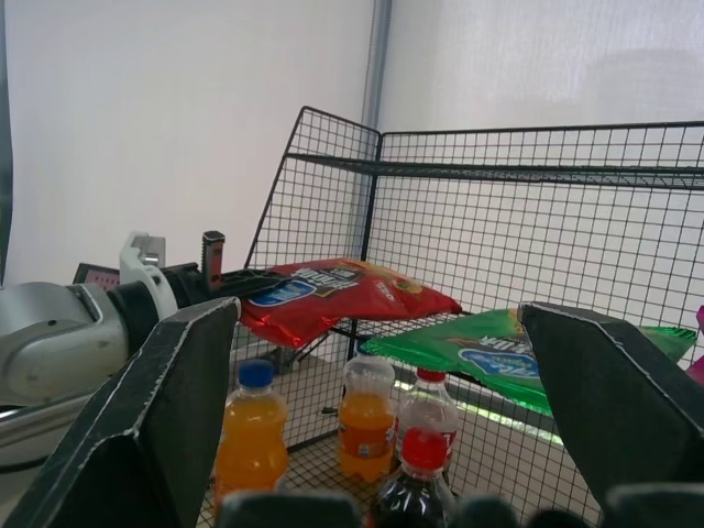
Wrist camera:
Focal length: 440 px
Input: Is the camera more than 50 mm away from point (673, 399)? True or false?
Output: True
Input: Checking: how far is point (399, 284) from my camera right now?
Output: 364 mm
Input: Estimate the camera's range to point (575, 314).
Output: 83 mm
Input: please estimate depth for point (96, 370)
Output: 245 mm
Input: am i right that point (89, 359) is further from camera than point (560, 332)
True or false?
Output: True
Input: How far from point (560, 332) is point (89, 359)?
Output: 244 mm
